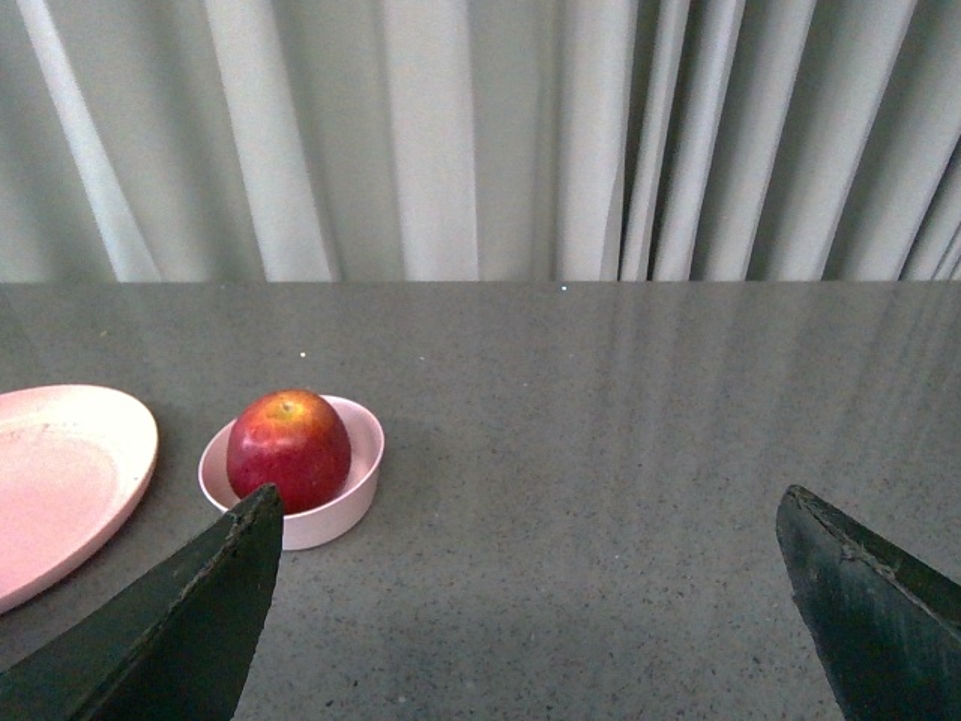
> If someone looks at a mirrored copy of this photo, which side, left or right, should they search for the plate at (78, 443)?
right
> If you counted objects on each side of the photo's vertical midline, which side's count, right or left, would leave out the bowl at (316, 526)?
right
